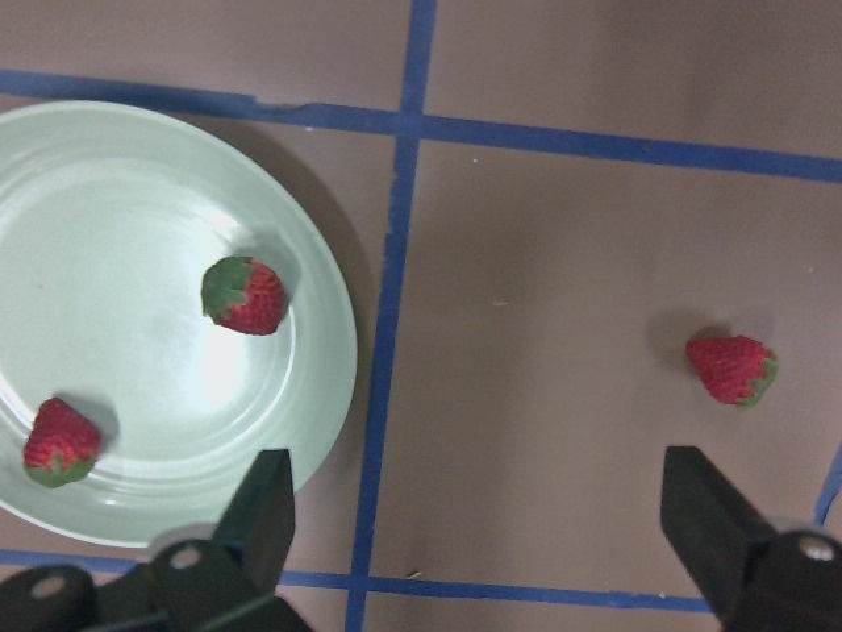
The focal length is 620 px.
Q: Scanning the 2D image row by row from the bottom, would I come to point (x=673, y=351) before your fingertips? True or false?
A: False.
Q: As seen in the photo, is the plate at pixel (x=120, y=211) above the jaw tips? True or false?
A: True.
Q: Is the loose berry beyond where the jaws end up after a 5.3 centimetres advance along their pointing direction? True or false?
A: True.
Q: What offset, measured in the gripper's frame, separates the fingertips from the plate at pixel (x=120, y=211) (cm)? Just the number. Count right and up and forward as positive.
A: [-14.3, 6.0, 10.8]
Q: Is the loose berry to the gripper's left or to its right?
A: right
